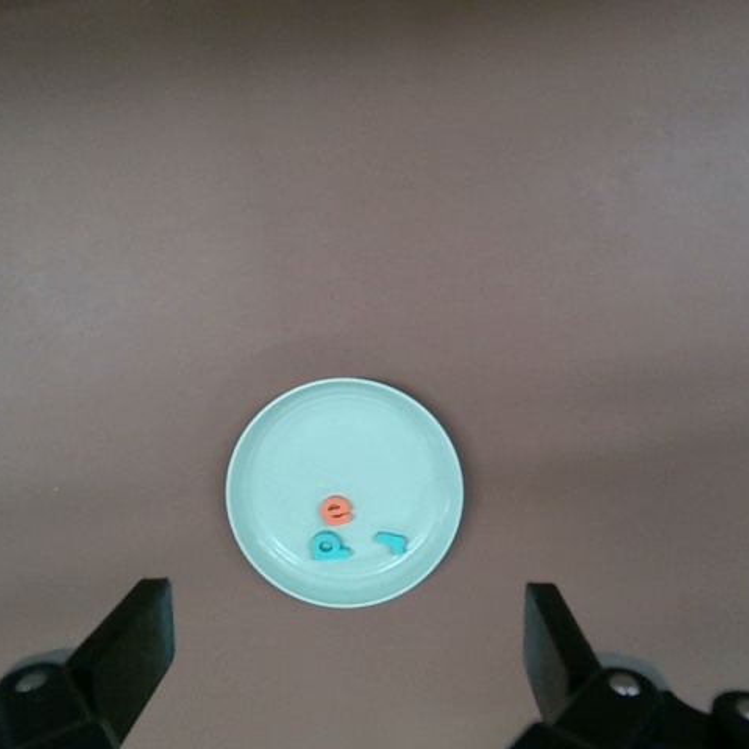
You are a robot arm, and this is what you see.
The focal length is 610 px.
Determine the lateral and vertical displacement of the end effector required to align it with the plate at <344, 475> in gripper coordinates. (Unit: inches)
left: 1.2 in, then down: 2.7 in
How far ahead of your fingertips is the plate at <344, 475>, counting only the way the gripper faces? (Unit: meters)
0.357 m
